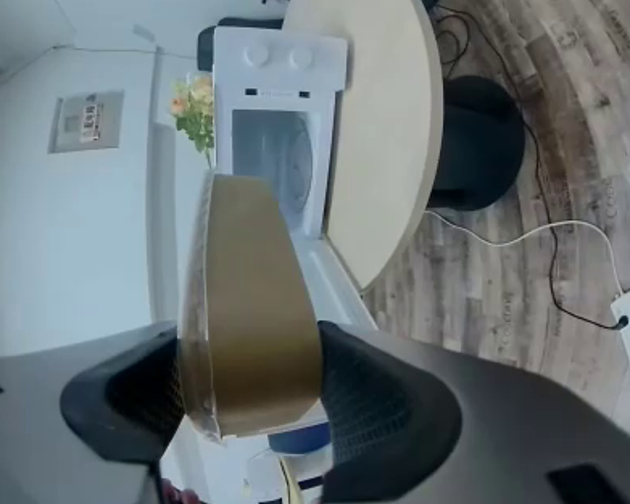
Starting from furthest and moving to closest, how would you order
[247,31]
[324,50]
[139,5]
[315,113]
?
1. [139,5]
2. [315,113]
3. [324,50]
4. [247,31]

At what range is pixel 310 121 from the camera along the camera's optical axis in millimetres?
490

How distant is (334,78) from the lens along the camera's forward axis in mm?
382

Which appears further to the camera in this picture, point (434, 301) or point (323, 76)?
point (434, 301)

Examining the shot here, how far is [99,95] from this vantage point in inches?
40.09

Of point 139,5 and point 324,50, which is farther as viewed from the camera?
point 139,5

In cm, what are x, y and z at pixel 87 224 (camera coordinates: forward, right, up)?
(108.0, -136.7, 10.7)

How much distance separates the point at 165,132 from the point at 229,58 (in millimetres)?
1437

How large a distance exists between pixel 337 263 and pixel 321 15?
59.0 cm

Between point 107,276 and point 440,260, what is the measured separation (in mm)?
1853

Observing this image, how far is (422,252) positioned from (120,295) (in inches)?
68.86

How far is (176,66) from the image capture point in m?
1.23

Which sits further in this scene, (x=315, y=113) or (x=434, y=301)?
(x=434, y=301)

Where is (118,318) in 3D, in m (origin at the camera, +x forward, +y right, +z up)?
(1.193, -1.158, -0.464)

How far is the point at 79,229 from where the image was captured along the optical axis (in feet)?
3.48

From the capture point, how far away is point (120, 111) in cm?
109.7

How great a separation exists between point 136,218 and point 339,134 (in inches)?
52.48

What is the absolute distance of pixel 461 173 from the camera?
3.202 feet

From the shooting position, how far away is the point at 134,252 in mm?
1212

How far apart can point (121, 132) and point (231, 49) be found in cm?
143.4

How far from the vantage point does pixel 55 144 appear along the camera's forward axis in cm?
94.2

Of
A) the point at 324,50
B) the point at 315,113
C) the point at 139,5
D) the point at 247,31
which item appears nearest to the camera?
the point at 247,31

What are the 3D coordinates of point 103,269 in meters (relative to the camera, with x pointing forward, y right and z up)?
(1.143, -1.248, -0.167)
